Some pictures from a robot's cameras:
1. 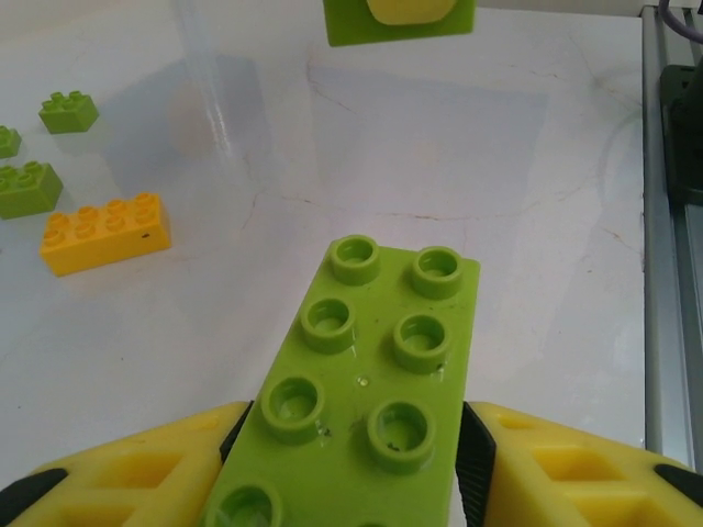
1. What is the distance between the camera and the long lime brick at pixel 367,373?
6.6 centimetres.
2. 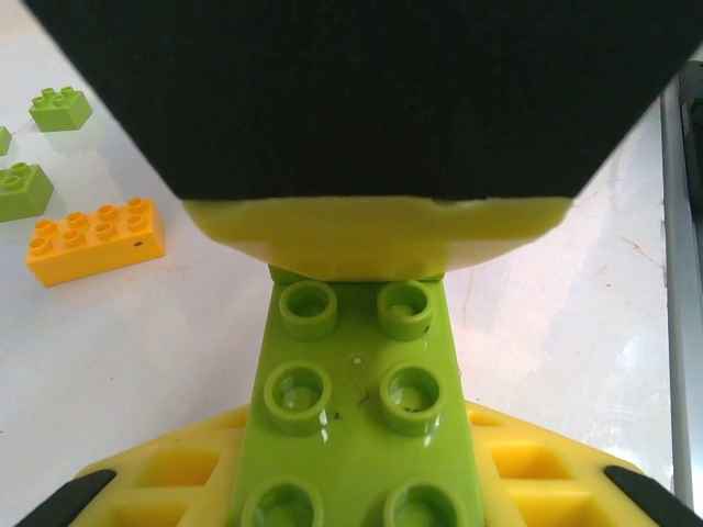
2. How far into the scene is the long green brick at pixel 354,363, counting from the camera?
6.6 centimetres.
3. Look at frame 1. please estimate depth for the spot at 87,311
22.2 centimetres.
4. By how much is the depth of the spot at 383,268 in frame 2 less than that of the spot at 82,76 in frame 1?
40.1 centimetres.
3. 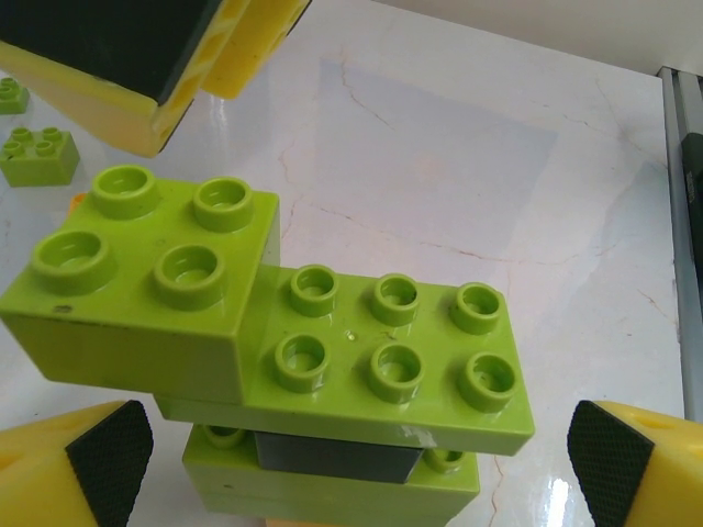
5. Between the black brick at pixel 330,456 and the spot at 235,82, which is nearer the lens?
The black brick at pixel 330,456.
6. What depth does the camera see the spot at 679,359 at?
21.8 centimetres.
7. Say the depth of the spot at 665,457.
6.6 centimetres.
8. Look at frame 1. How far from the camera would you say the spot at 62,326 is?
21.6 centimetres.
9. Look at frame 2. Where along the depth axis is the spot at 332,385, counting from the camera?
6.3 centimetres.
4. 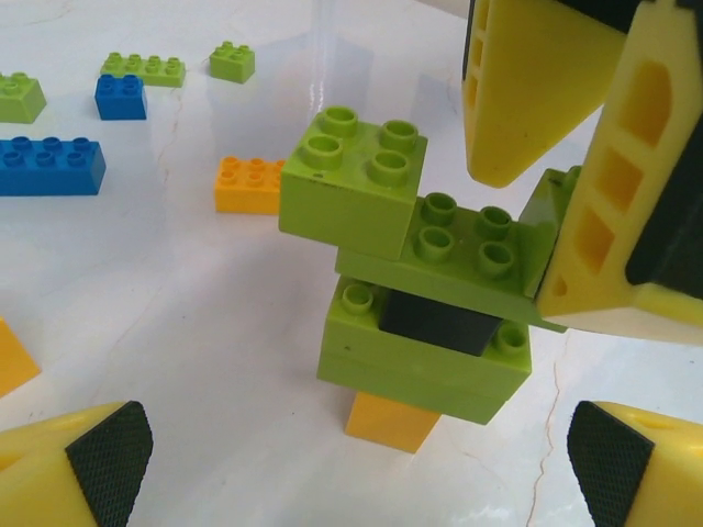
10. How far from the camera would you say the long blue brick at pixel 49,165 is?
24.9 centimetres.
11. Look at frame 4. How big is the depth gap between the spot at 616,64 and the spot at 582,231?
5.1 centimetres.
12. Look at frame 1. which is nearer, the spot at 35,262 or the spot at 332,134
The spot at 35,262.
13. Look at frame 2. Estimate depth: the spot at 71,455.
16.6 centimetres.
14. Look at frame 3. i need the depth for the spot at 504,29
58.8 centimetres.
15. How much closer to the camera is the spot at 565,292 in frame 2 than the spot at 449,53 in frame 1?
23.8 centimetres.
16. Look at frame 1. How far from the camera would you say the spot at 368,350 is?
6.9 centimetres.
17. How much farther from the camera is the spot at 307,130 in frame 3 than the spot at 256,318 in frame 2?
13.0 centimetres.
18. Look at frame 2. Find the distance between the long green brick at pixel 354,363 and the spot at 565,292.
17.6 centimetres.
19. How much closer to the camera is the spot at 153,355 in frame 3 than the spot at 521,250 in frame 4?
5.3 centimetres.
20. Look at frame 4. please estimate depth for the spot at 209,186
28.5 centimetres.
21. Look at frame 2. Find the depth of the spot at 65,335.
20.6 centimetres.
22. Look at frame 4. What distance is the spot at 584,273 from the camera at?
7.6 centimetres.
